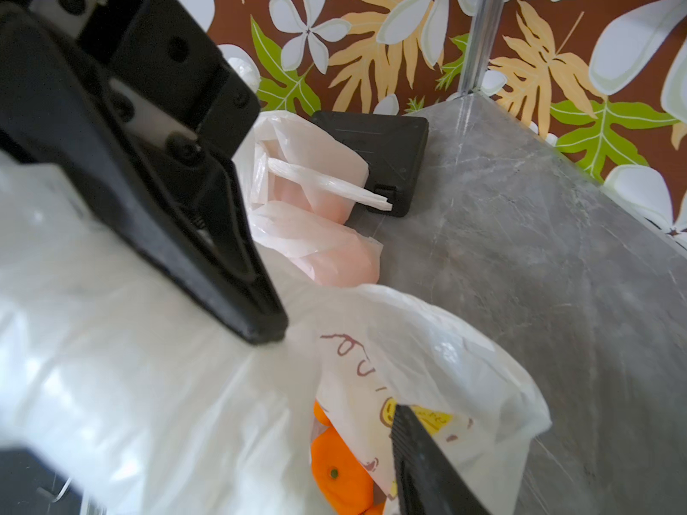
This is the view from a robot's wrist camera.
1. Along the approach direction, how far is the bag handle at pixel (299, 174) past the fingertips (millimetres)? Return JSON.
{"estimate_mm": 289}
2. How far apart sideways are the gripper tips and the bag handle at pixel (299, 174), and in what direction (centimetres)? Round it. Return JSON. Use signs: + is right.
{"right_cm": -4}
